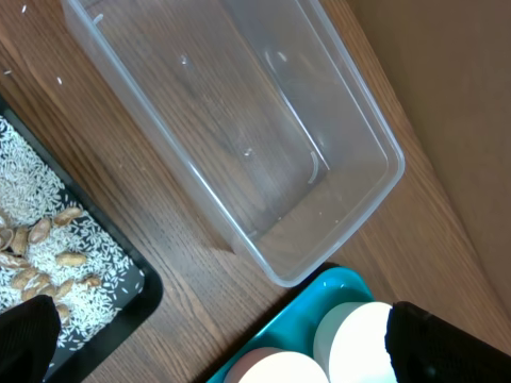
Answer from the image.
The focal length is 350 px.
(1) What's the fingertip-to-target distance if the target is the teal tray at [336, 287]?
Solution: About 36.6 cm from the teal tray at [336, 287].
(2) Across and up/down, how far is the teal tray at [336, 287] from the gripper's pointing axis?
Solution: Go 13.9 cm right and 21.9 cm down.
